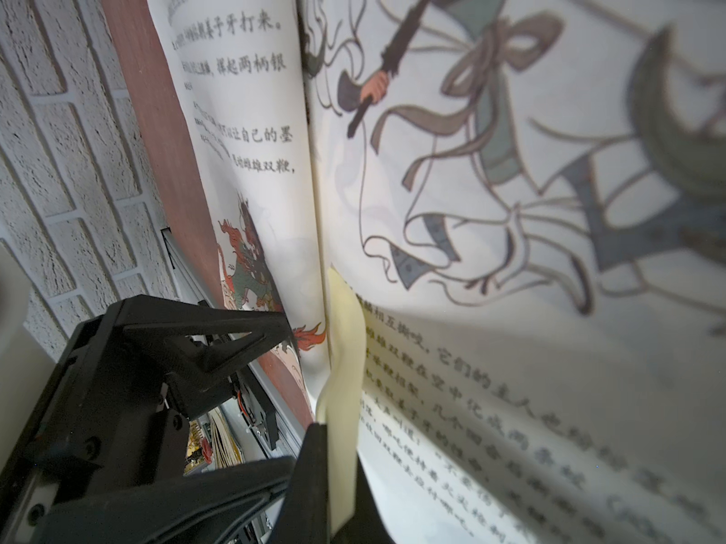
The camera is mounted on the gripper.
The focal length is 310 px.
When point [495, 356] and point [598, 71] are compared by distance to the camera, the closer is point [598, 71].
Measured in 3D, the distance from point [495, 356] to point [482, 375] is 0.7 centimeters.
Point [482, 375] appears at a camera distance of 7.4 centimeters.
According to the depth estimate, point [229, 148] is 10.4 centimeters from the camera.
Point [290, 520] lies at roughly 5.9 centimeters from the camera.
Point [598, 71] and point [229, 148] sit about 10.0 centimeters from each other.
